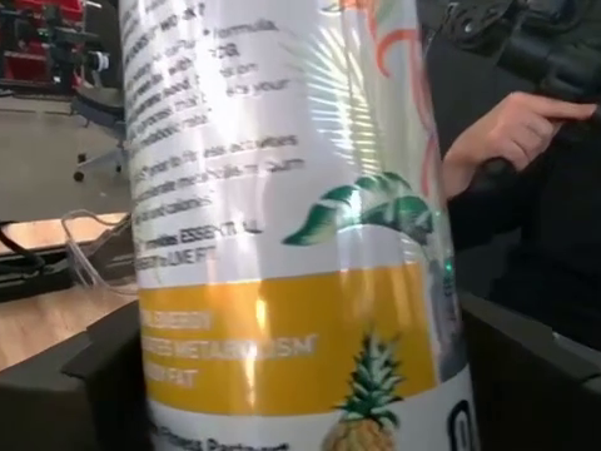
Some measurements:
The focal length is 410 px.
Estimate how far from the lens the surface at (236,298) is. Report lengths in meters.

0.063 m.

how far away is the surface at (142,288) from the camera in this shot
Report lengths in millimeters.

73 mm.

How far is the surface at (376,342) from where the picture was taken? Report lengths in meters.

0.064 m.

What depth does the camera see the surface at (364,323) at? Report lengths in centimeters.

6.3 cm.

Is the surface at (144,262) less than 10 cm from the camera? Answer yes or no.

Yes.

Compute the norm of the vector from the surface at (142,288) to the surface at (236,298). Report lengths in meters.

0.022 m.

